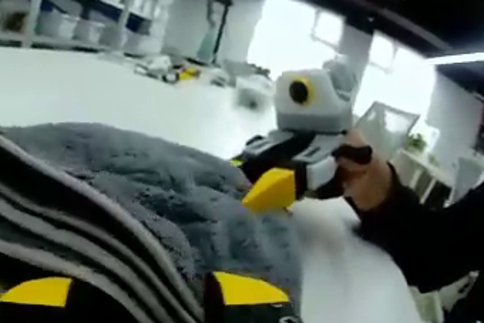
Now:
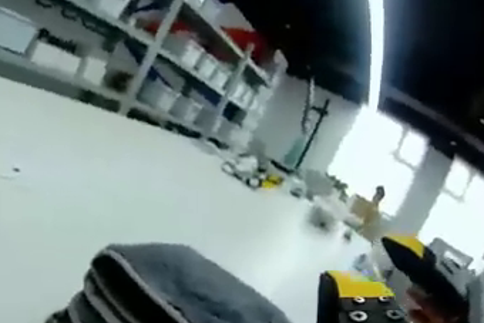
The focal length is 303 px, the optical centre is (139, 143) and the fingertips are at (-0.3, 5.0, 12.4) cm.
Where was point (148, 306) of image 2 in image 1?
[48, 185]
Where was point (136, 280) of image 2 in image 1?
[24, 157]
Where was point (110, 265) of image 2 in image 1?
out of view
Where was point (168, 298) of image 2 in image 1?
[69, 169]
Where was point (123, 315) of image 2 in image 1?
[25, 206]
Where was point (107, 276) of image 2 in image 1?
out of view
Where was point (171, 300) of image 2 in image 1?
[73, 171]
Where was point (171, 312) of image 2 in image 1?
[75, 185]
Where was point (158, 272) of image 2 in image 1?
[60, 150]
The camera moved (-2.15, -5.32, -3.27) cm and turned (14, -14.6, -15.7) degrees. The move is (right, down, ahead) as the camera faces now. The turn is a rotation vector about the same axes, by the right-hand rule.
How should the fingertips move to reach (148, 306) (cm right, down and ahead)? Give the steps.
In image 1: (48, 185)
Lens distortion: too large to triangulate
Estimated depth ≈ 16.1 cm
Right of the camera ≈ 0.6 cm
Down from the camera ≈ 9.7 cm
Offset = (right, down, depth) - fingertips = (0.6, 9.7, 16.1) - (-0.3, 5.0, 12.4) = (0.9, 4.7, 3.7) cm
Is that point where the fingertips would close? no
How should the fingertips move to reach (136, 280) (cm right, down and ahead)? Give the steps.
In image 1: (24, 157)
Lens distortion: too large to triangulate
Estimated depth ≈ 16.9 cm
Right of the camera ≈ -0.2 cm
Down from the camera ≈ 8.2 cm
Offset = (right, down, depth) - fingertips = (-0.2, 8.2, 16.9) - (-0.3, 5.0, 12.4) = (0.1, 3.2, 4.5) cm
Is that point where the fingertips would close? no
